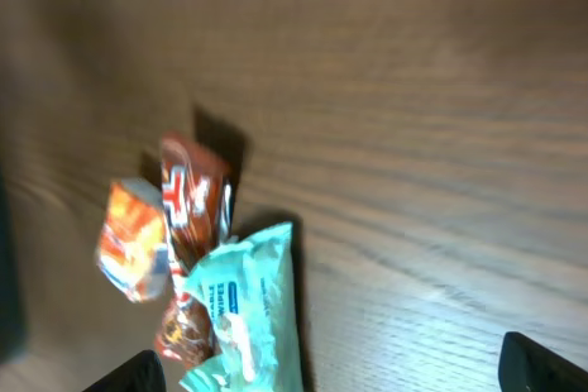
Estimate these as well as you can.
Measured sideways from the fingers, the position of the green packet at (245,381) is 0.043 m to the left.
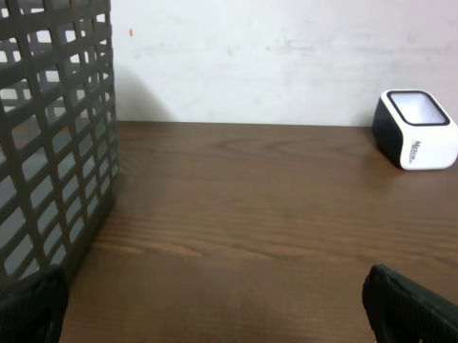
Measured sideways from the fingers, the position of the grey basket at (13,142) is 0.115 m to the left.
